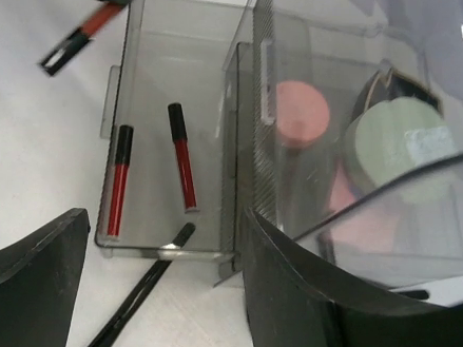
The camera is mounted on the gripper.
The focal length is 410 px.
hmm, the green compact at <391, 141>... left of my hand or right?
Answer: right
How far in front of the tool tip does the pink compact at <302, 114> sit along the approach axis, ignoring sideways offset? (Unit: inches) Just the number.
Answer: 6.2
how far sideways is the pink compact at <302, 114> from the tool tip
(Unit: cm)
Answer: 10.0 right
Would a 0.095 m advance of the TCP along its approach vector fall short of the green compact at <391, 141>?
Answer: Yes
